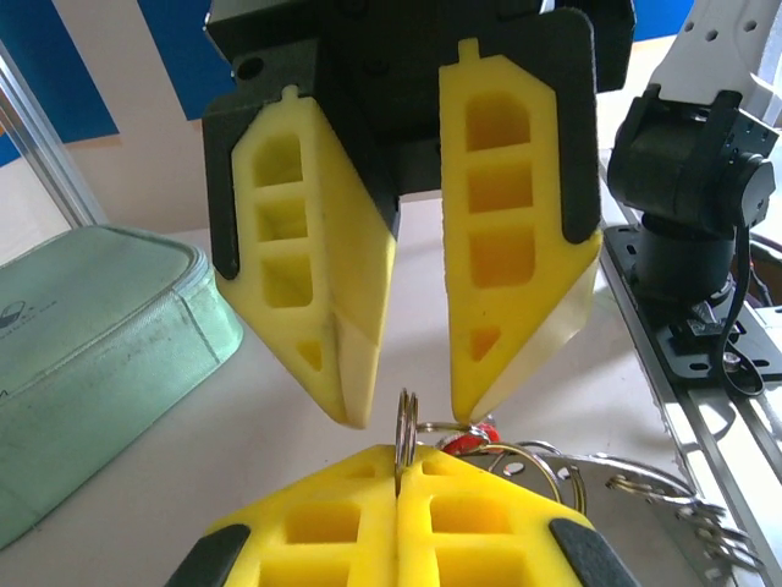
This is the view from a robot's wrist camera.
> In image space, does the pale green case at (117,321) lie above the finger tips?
yes
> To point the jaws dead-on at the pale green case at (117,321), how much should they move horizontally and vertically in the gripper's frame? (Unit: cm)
left: 20.0 cm, then down: 9.5 cm
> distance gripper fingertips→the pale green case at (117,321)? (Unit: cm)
31.9 cm
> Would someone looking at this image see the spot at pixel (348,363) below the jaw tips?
no
